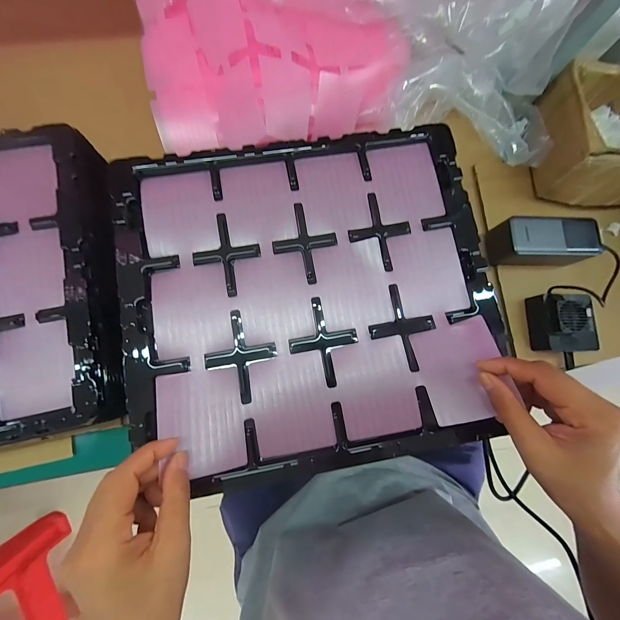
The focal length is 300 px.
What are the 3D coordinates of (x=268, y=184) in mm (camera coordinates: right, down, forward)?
(-45, -136, 322)

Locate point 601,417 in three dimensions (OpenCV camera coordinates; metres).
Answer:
(0.207, 0.076, 0.211)

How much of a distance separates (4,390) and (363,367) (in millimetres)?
353

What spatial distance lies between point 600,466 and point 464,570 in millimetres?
128

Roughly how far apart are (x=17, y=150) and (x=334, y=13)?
43.0 centimetres

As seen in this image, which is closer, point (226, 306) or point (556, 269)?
point (226, 306)

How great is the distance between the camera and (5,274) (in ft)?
1.027

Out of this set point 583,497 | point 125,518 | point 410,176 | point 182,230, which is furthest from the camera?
point 410,176

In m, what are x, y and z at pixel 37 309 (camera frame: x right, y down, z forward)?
(-0.280, 0.000, 0.306)

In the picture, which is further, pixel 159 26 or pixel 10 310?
pixel 159 26

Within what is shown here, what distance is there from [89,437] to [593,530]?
518 millimetres

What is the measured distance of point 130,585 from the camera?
0.581 ft

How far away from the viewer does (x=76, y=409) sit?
0.924 feet

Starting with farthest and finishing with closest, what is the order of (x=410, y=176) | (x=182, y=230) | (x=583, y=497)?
(x=410, y=176) → (x=182, y=230) → (x=583, y=497)

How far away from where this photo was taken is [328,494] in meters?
0.399

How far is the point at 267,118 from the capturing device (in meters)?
0.355

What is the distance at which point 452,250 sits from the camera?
0.325 metres

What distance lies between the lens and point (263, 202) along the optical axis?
1.046ft

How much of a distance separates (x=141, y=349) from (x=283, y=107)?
0.331 metres

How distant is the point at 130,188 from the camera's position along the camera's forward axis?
0.304 m

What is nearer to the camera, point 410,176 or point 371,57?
point 410,176

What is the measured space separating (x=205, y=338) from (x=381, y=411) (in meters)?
0.182

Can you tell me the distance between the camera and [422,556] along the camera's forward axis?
25.2 centimetres
